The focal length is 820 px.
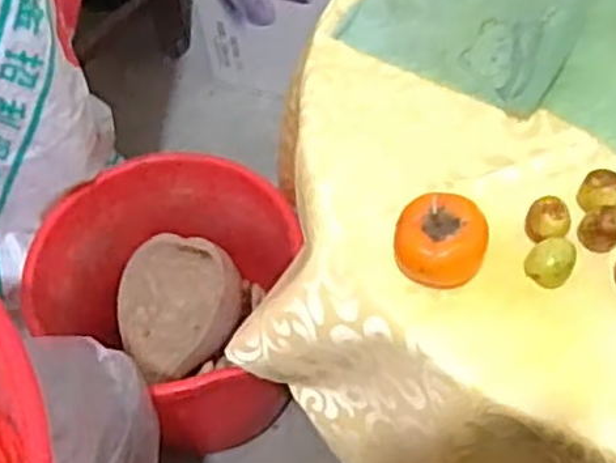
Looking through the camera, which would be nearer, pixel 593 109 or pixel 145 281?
pixel 593 109

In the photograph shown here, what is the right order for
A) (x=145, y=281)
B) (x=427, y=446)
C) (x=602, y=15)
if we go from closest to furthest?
(x=427, y=446)
(x=602, y=15)
(x=145, y=281)

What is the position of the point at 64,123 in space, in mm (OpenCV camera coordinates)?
(-222, -98, 769)

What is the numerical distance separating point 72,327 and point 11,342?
1.371ft

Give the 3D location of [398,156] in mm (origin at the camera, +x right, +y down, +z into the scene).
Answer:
(67, -54, 600)

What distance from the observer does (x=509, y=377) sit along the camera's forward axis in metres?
0.51

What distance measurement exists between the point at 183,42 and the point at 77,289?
526 millimetres

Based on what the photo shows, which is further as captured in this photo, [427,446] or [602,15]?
[602,15]

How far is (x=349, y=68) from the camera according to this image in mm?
650

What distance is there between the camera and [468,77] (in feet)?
2.11

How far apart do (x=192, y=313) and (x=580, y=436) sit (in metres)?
0.57

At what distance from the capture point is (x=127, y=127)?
1.22 metres

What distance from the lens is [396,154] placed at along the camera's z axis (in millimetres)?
600

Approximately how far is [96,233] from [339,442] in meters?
0.38

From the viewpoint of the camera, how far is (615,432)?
482 millimetres

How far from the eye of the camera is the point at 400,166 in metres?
0.59

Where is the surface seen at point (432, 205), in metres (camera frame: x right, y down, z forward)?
(0.079, -0.016, 0.517)

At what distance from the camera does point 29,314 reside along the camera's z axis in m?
0.78

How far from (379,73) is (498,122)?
0.330ft

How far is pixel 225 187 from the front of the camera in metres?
0.84

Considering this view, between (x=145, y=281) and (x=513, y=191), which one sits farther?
(x=145, y=281)

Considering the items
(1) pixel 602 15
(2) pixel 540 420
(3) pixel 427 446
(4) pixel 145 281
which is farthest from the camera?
(4) pixel 145 281

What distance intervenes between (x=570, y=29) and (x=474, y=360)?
26.7cm
